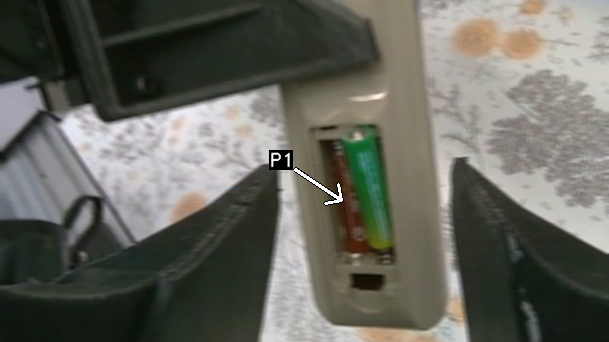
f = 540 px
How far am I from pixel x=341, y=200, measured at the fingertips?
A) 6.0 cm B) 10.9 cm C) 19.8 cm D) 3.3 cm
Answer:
D)
